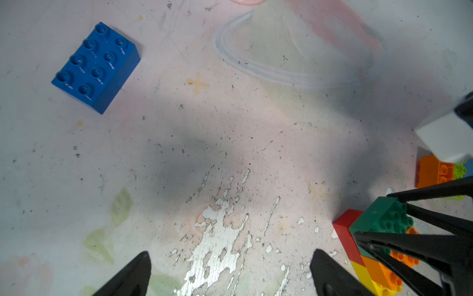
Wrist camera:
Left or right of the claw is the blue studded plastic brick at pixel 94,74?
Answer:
left
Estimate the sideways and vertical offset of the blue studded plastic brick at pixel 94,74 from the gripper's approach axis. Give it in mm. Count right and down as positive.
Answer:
-113, -84
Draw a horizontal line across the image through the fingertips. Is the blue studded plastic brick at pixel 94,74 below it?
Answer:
no
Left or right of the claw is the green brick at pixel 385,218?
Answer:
right
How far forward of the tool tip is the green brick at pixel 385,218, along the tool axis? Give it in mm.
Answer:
64
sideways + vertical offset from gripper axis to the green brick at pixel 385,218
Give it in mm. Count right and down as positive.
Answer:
159, 41
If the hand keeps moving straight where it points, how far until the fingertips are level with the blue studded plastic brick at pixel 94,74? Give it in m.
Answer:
0.089
